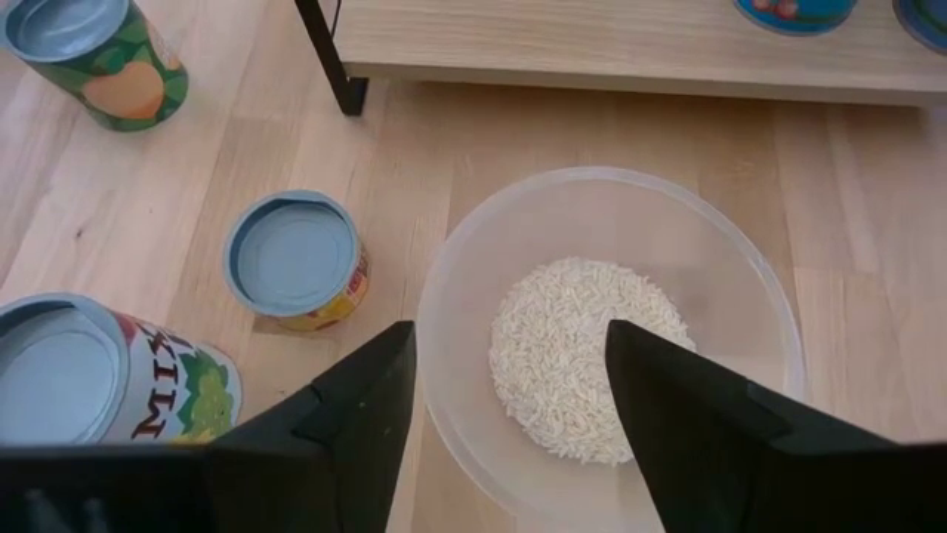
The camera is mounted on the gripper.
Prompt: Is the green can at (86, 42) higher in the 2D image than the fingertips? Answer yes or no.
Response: Yes.

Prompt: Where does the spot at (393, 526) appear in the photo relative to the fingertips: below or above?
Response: Below.

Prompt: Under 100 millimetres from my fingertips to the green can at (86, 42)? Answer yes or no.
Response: No.

